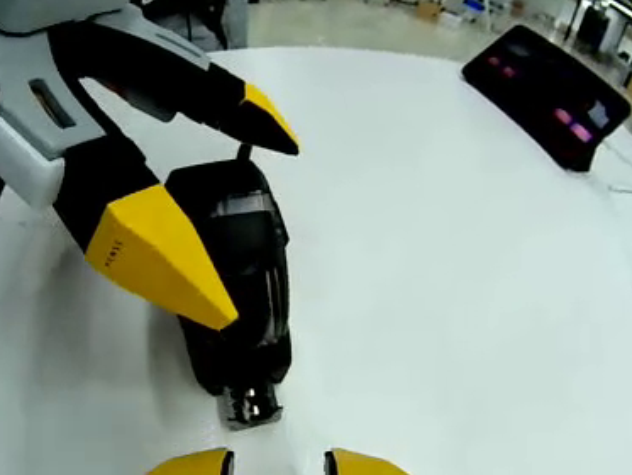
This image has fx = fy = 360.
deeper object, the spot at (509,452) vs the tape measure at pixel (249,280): the spot at (509,452)
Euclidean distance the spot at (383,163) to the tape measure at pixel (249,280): 20.7 cm
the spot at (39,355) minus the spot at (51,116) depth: 6.8 cm
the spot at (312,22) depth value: 261.3 cm
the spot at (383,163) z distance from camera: 29.5 cm
